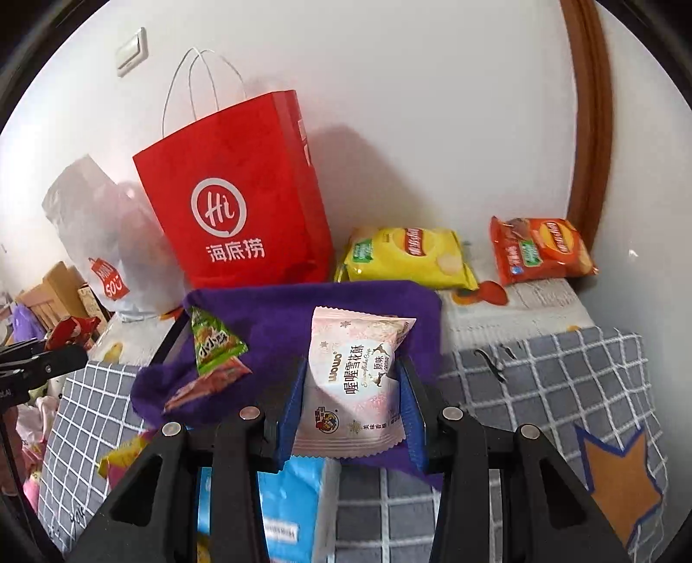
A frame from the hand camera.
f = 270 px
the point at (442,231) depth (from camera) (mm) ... 385
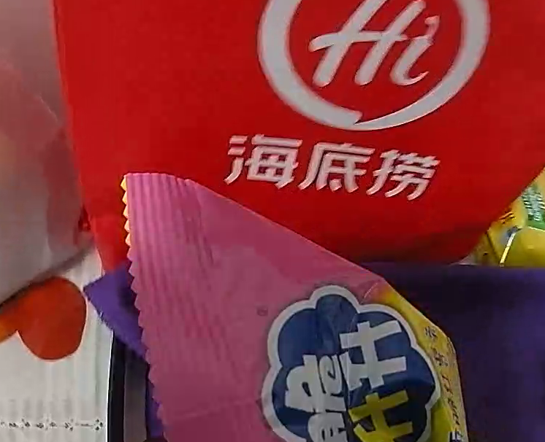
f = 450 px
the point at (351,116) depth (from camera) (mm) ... 177
